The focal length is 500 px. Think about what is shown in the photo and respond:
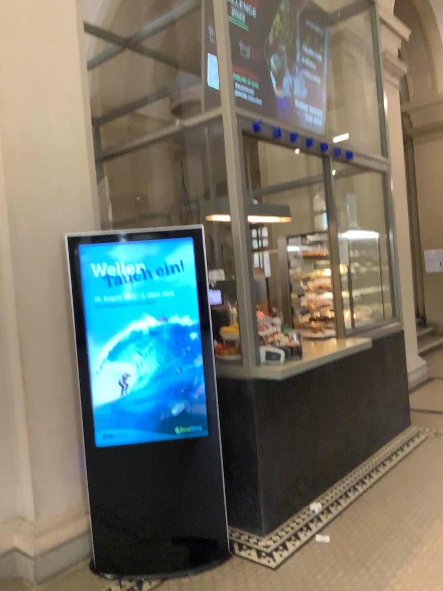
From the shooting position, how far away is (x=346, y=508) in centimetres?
318

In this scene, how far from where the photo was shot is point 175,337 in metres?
2.75

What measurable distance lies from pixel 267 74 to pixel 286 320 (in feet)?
6.57

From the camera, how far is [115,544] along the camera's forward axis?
2664mm

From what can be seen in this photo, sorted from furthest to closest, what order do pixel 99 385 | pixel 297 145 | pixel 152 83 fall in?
pixel 152 83, pixel 297 145, pixel 99 385

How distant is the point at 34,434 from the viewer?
2.71 metres

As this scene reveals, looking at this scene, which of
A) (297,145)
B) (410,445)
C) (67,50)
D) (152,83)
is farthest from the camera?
(410,445)

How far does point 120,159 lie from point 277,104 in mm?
1349

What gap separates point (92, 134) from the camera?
3.12 meters

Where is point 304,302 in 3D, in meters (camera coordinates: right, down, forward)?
(0.66, 0.07, 4.00)

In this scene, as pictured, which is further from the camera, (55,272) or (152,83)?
(152,83)

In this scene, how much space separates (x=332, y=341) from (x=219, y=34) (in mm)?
2104

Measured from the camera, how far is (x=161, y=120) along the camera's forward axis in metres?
3.80

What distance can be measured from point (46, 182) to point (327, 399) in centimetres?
238

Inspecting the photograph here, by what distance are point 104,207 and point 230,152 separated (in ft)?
2.99

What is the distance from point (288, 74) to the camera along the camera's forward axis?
4.26 m

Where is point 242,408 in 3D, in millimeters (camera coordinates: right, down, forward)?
(117, 679, 2934)

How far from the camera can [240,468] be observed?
9.71 ft

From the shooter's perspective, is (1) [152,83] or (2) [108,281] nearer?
(2) [108,281]

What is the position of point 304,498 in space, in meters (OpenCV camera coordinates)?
(0.54, 1.35, 3.26)

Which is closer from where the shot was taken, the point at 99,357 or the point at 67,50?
the point at 99,357

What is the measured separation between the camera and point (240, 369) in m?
2.94

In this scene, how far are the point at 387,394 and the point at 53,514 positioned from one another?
2962 millimetres
